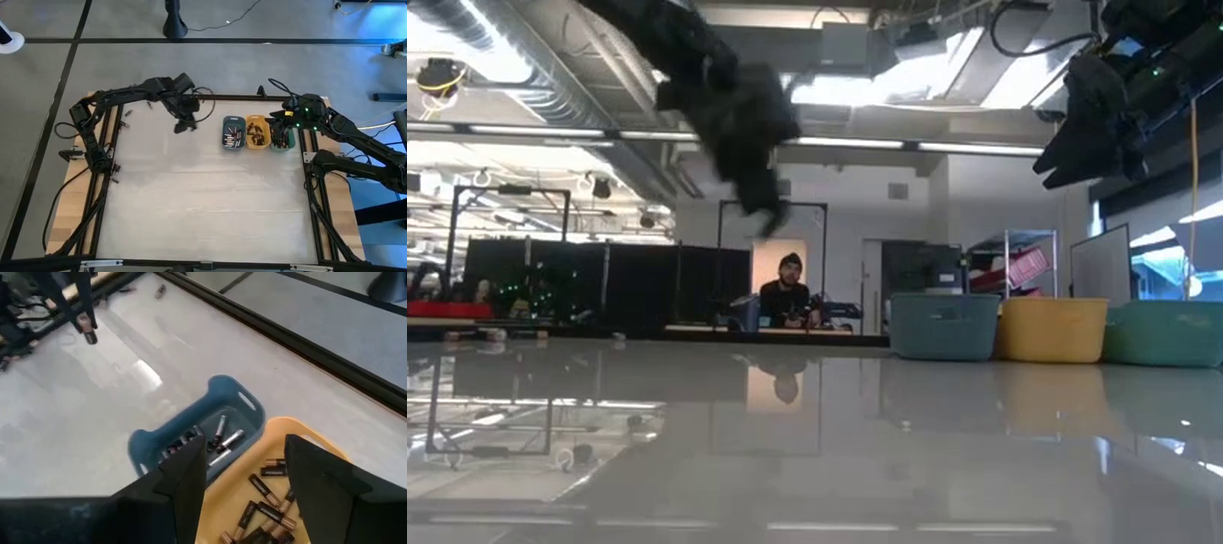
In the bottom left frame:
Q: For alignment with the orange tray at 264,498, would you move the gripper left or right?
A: Right
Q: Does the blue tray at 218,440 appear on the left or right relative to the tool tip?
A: Left
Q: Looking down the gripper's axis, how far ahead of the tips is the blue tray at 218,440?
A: 7.5 in
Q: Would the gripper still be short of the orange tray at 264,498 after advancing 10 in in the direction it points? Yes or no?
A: No
